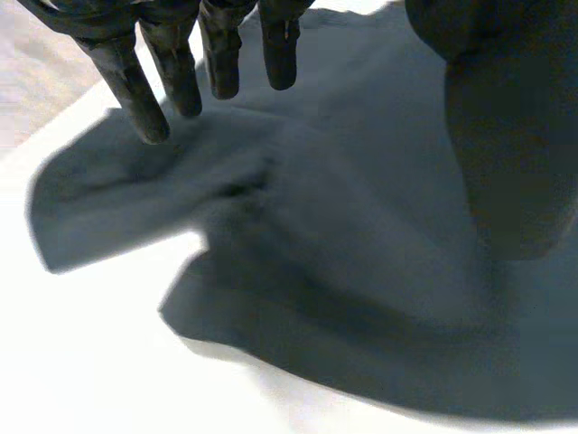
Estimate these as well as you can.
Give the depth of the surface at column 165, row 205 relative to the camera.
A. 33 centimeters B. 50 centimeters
A.
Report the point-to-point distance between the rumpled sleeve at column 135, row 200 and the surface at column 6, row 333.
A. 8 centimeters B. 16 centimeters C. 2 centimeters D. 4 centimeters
B.
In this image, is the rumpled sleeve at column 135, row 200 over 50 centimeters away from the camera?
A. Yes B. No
B.
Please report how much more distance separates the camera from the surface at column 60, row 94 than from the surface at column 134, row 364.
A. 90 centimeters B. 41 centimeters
B.
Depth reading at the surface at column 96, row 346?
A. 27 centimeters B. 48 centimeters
A.
